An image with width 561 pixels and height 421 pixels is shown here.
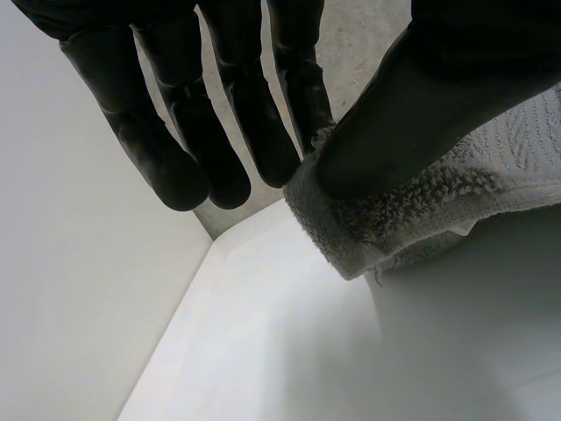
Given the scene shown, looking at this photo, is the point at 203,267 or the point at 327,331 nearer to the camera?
the point at 327,331

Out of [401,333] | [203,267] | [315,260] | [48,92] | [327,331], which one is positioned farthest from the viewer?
[203,267]

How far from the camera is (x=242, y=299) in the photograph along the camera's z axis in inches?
14.32

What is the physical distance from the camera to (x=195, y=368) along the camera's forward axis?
29.9 centimetres

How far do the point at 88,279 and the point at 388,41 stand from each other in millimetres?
581

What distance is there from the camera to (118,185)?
1.608ft

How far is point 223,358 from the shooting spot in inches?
11.29

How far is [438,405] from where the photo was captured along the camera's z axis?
150 mm

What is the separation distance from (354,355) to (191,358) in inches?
7.13

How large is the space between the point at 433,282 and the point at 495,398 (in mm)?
87

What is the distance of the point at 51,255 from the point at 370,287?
0.980 feet

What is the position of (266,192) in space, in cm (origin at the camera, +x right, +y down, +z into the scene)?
(-3.0, -4.1, 67.8)

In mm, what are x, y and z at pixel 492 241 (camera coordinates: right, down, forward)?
(138, 19, 224)

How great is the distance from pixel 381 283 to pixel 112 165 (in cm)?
42.5

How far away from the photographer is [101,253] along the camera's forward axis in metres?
0.393

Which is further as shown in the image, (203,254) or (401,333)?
(203,254)

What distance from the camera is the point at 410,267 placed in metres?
0.246

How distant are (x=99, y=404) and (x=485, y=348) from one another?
0.308m

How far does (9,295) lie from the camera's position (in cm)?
27.7

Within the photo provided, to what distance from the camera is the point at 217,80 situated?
617 mm

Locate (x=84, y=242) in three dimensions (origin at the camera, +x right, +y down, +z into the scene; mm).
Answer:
(-218, 32, 378)

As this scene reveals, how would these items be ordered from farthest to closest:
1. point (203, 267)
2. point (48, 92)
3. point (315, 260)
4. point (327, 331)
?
1. point (203, 267)
2. point (48, 92)
3. point (315, 260)
4. point (327, 331)

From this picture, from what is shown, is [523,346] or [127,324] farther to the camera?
[127,324]
